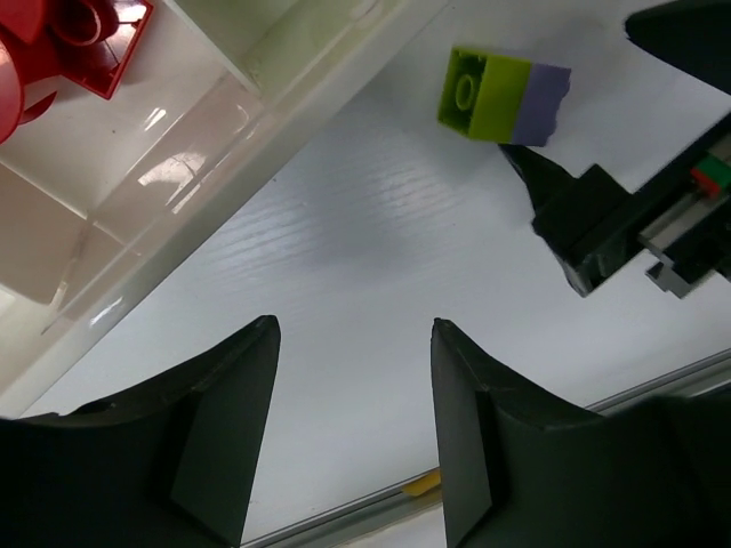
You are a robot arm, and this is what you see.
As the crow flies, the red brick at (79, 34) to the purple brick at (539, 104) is 6.4 inches.
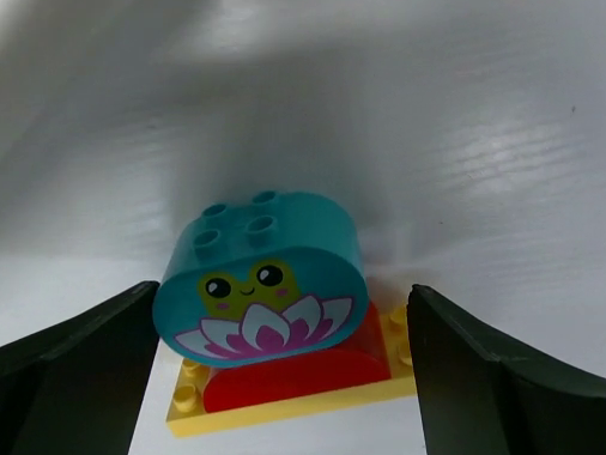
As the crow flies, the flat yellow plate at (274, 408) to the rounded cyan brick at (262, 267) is 2.2 inches.
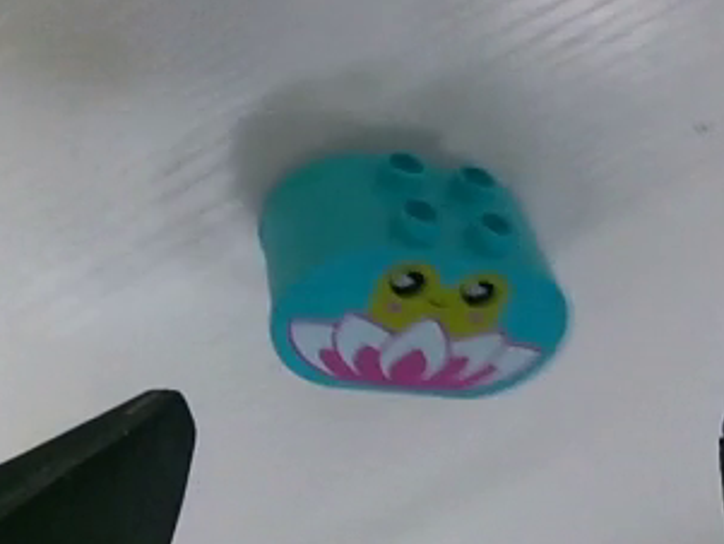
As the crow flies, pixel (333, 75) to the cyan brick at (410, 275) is 1.7 inches.
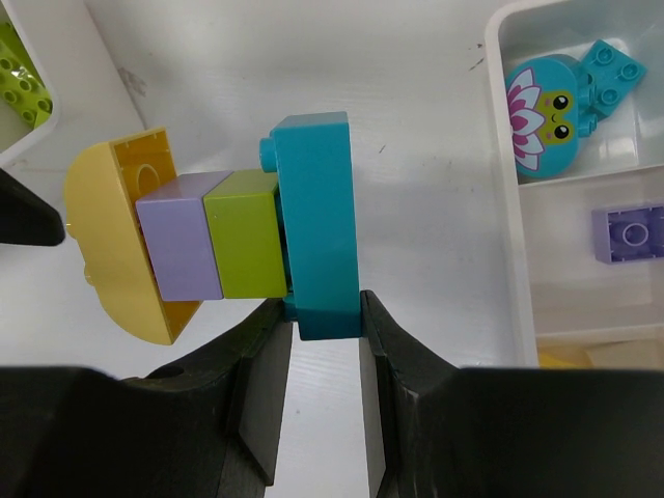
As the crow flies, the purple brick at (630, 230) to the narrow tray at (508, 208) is 3.3 inches.
